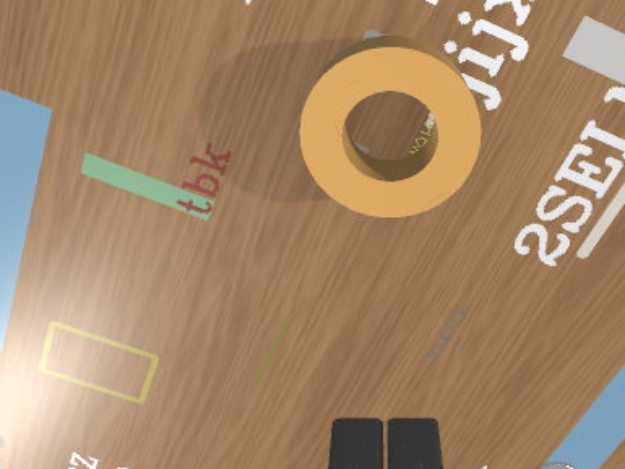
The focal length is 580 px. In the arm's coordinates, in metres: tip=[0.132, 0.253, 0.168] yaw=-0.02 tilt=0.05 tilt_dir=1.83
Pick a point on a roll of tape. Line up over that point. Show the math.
Roll of tape: at (400, 176)
Spot straight below the gripper: (386, 185)
Error right in the image ≈ 0.005 m
Error up in the image ≈ 0.002 m
Image right, in the arm's axes = (cos(yaw), sin(yaw)) = (cos(-0.02), sin(-0.02)) = (1.000, -0.020)
Image up, in the arm's axes = (-sin(yaw), cos(yaw)) = (0.020, 1.000)
Move = error right · image right + error up · image up = 0.005 · (1.000, -0.020) + 0.002 · (0.020, 1.000) = (0.005, 0.002) m
Target = tip + move = (0.132, 0.253) + (0.005, 0.002) = (0.137, 0.255) m
Length of the move = √(0.005² + 0.002²) = 0.005 m
Lined up before the move (within 0.02 m)? 0.005 < 0.02, so yes
